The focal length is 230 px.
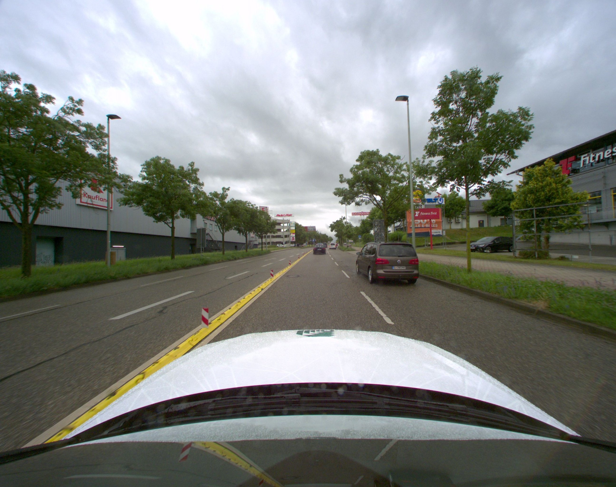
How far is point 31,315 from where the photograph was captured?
5966mm

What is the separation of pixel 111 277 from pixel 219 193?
772 inches

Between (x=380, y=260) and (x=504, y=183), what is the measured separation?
5.46 m

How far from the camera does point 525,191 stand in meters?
14.3

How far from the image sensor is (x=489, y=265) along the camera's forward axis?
40.4 feet

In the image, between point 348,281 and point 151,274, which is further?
point 151,274

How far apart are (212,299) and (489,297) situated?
7717 mm

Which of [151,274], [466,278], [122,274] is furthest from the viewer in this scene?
[151,274]

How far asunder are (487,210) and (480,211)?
1.24 metres

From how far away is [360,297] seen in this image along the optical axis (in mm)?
6420

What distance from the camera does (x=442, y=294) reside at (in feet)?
22.5

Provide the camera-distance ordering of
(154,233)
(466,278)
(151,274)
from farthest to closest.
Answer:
(154,233) → (151,274) → (466,278)

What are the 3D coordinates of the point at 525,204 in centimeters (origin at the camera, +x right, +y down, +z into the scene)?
(1329, -230, 1437)

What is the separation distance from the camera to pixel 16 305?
7328mm

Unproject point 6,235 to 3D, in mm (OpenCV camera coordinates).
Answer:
(-24973, -538, 18817)

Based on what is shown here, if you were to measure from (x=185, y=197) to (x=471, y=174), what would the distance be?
58.8ft

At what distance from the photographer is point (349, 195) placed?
18913mm

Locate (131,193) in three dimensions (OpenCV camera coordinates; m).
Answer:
(-12.90, -3.39, 16.46)

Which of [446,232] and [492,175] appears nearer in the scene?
[492,175]

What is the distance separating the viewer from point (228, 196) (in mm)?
31282

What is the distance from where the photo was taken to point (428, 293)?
6.96m

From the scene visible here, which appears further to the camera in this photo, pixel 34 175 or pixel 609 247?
pixel 609 247

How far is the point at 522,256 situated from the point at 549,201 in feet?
11.2
